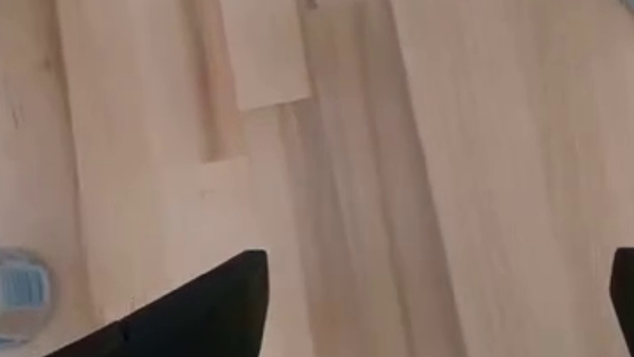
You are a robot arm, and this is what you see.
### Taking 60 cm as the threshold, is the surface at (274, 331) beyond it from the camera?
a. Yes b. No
b.

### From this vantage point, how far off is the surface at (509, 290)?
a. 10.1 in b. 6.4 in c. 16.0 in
a.

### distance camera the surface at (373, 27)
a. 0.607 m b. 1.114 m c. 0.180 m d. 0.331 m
d.

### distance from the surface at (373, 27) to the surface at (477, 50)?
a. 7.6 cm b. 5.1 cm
a.

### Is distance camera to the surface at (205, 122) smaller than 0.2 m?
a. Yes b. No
b.

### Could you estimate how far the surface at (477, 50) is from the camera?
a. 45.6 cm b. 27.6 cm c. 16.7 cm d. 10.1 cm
b.

